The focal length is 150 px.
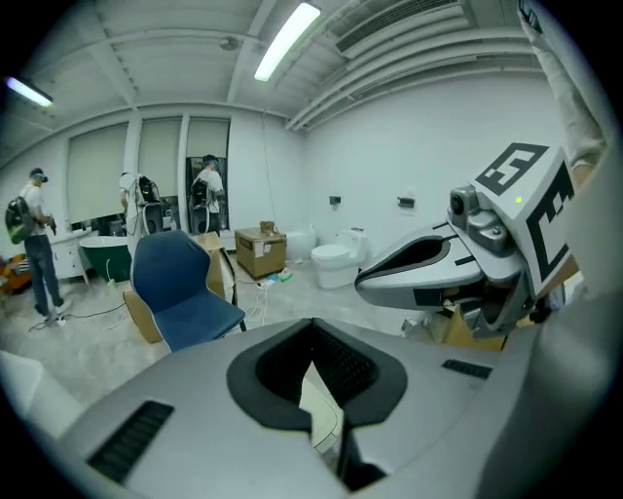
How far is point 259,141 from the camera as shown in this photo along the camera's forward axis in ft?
7.928

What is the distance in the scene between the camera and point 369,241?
198.6 centimetres

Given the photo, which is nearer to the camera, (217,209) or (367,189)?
(367,189)

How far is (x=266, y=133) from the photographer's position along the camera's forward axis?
2426mm

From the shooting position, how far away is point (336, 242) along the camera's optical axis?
2.046 metres

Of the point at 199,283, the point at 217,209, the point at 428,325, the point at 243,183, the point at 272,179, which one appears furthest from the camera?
the point at 272,179

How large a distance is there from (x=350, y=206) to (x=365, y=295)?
7.300 feet

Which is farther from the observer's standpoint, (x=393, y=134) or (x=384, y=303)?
(x=393, y=134)

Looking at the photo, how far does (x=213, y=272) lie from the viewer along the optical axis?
92.3cm

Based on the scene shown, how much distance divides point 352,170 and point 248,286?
216.3 centimetres

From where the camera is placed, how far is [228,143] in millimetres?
2152

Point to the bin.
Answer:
(321,410)

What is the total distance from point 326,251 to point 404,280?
5.320 feet

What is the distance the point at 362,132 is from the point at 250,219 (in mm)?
2443

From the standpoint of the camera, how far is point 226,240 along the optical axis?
2.599m

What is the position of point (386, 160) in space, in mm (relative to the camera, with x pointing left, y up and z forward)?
(-952, 1083, 1569)

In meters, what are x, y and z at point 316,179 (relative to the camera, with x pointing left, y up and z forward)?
(-0.121, 1.303, 2.713)

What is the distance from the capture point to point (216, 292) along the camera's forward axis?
0.959 meters
